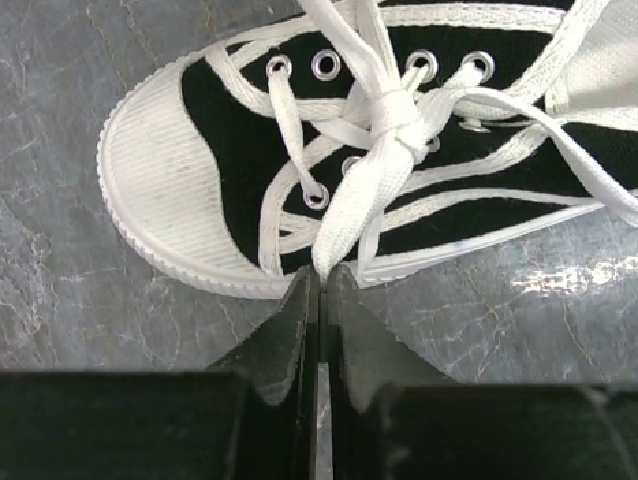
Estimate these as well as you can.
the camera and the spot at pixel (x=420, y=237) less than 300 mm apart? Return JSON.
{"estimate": true}
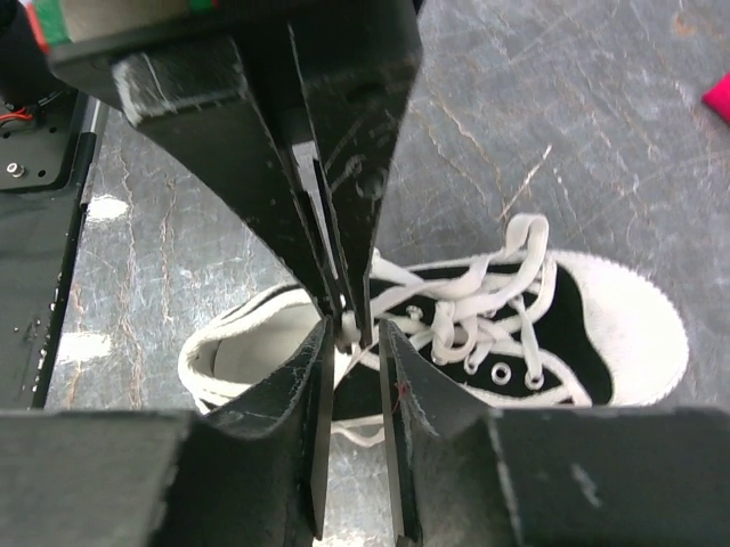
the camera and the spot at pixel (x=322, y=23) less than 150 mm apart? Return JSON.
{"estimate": true}
